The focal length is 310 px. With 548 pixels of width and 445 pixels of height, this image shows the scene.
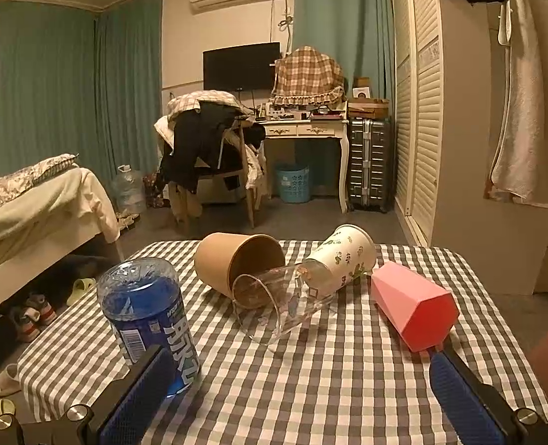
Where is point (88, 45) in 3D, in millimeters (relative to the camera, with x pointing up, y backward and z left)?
(2173, -2726, 2244)

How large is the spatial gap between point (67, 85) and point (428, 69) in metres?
3.434

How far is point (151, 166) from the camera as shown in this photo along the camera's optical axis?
324.7 centimetres

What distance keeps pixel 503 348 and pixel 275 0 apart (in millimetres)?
3088

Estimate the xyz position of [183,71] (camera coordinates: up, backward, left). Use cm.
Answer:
(156.1, -280.2, 95.2)

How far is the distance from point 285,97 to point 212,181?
0.913 metres

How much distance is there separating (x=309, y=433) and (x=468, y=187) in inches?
45.49

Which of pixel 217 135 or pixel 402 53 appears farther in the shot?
pixel 402 53

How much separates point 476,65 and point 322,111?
1.452 meters

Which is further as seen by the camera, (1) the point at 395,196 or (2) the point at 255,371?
(1) the point at 395,196

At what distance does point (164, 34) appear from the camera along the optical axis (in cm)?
273.6

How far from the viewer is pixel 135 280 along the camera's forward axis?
0.730 feet

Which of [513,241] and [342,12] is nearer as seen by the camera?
[513,241]

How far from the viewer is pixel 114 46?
2.903 m

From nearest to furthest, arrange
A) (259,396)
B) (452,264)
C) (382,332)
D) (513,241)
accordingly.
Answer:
1. (259,396)
2. (382,332)
3. (452,264)
4. (513,241)

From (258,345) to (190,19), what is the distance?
3.343 meters

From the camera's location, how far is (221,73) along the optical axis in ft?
8.669

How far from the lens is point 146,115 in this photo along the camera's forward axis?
3.090m

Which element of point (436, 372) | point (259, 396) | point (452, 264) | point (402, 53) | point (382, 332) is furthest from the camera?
point (402, 53)

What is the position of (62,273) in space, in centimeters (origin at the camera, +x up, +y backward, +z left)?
(-25.9, -152.2, 129.4)

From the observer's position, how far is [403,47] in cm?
185.9

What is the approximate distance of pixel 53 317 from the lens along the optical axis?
3.737 ft

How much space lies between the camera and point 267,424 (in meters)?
0.199
